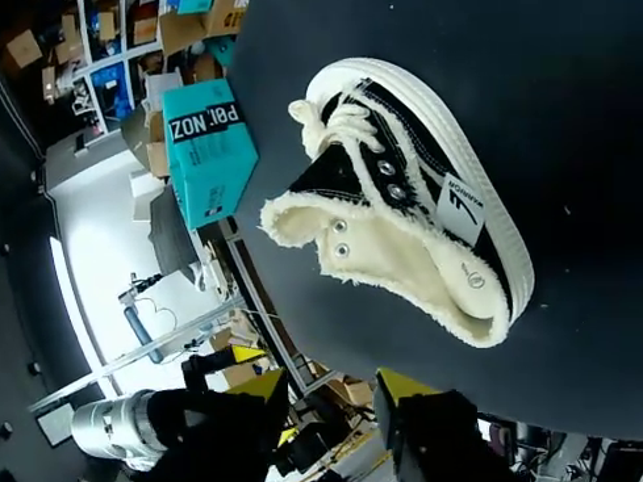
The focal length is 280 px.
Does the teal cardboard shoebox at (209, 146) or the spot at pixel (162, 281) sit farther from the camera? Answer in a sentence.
Comparing the spot at pixel (162, 281) and the teal cardboard shoebox at (209, 146), the more distant object is the spot at pixel (162, 281).
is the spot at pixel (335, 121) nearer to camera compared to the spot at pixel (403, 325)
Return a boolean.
true
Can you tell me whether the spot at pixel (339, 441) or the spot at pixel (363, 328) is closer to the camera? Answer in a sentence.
Of the spot at pixel (339, 441) and the spot at pixel (363, 328), the lower depth value goes to the spot at pixel (363, 328).
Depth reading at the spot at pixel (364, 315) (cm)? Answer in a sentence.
The spot at pixel (364, 315) is at a depth of 38.7 cm.
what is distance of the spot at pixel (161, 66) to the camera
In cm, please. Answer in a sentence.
From the lens, the spot at pixel (161, 66) is about 216.8 cm away.
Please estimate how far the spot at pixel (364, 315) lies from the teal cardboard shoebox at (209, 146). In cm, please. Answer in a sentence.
The vector from the spot at pixel (364, 315) to the teal cardboard shoebox at (209, 146) has a length of 39.5 cm.
